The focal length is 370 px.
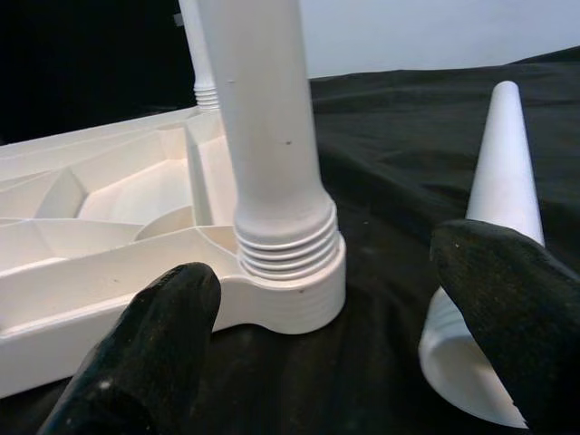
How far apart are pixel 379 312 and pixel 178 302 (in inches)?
5.23

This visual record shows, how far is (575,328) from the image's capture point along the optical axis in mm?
57

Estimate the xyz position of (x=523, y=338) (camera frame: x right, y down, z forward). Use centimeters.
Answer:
(4.2, 2.3, 6.6)

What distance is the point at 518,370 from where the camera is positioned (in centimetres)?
6.7

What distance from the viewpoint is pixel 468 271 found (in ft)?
0.27

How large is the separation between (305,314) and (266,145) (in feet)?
0.25

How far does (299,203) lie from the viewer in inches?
5.56

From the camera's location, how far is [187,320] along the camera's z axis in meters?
0.08

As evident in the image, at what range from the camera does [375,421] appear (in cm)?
13.2

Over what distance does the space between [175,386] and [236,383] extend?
3.58 inches

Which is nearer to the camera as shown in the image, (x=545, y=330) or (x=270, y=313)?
(x=545, y=330)

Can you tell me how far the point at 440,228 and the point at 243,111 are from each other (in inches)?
2.79

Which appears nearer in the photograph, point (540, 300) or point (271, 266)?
point (540, 300)

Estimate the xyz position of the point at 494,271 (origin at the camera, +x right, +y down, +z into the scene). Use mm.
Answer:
(42, 12, 75)

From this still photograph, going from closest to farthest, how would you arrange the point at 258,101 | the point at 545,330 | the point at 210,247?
the point at 545,330 → the point at 258,101 → the point at 210,247

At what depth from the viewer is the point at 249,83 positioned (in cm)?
11.5

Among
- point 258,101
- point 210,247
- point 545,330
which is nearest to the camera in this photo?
point 545,330

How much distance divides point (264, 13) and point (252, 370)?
136 mm

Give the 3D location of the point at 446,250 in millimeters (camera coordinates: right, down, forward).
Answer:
(40, 9, 93)

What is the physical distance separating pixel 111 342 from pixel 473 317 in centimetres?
7.4

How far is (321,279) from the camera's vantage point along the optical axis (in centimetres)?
15.4

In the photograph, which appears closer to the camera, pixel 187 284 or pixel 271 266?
pixel 187 284

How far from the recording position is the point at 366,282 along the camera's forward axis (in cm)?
20.3
